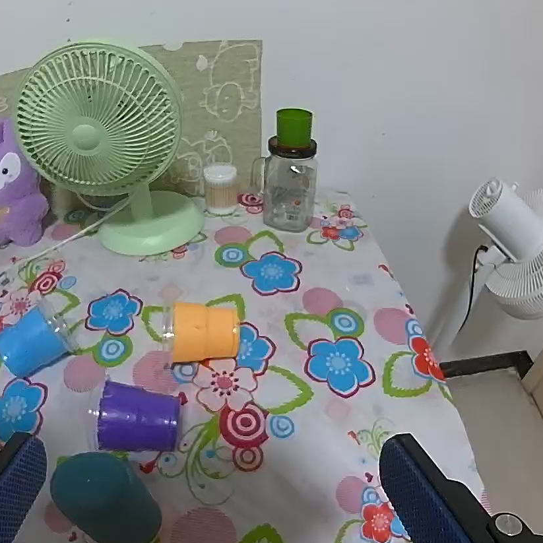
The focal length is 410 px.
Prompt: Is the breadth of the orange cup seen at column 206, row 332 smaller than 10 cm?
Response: Yep.

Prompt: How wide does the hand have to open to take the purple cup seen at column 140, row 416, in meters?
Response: 0.074 m.

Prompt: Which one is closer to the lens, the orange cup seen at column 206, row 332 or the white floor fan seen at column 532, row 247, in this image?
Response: The orange cup.

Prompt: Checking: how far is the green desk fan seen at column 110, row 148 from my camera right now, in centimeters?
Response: 43.9 cm.

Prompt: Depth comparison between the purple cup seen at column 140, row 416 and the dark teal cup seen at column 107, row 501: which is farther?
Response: The purple cup.

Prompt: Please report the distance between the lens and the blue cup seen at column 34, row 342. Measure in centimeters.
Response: 42.4 cm.

